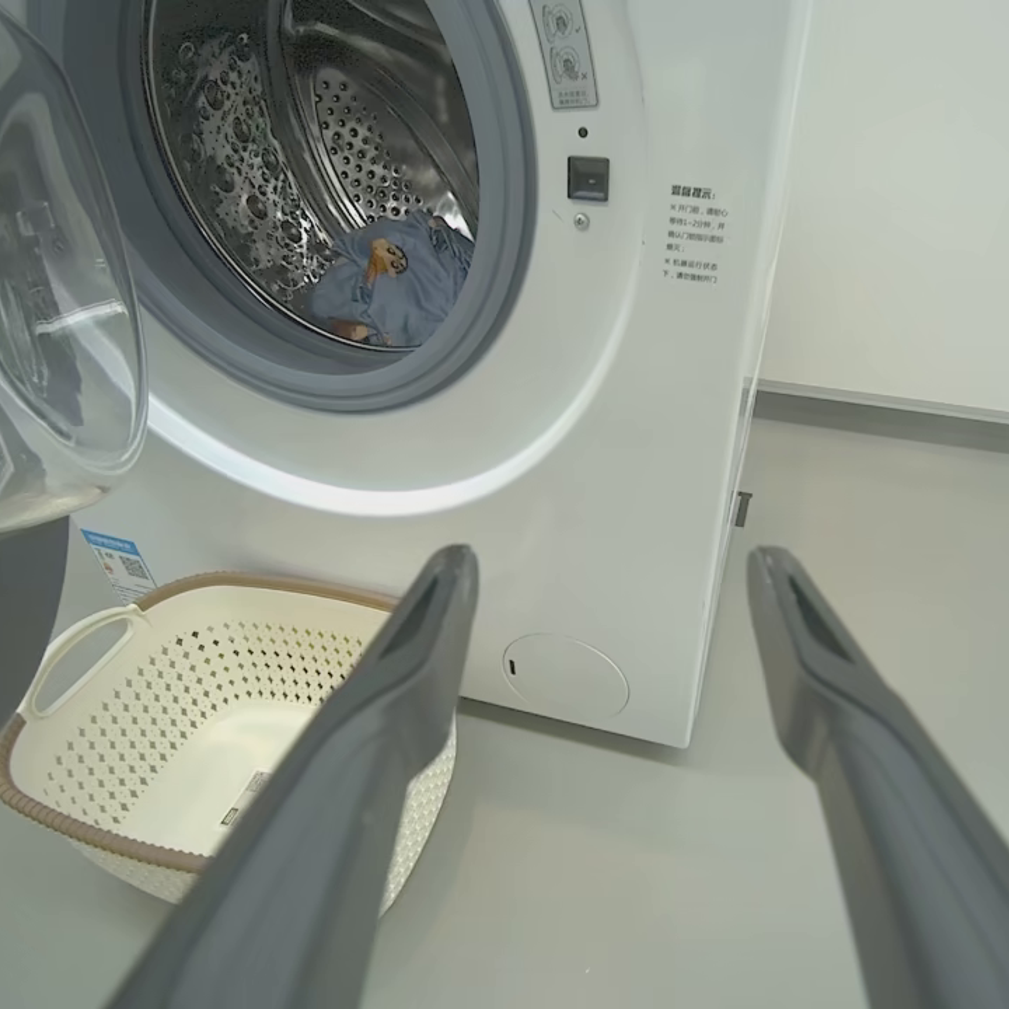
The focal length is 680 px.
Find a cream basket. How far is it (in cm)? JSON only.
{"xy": [133, 765], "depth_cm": 55.3}
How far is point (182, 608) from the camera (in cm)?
57.5
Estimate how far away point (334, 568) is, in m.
0.565
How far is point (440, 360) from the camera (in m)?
0.444
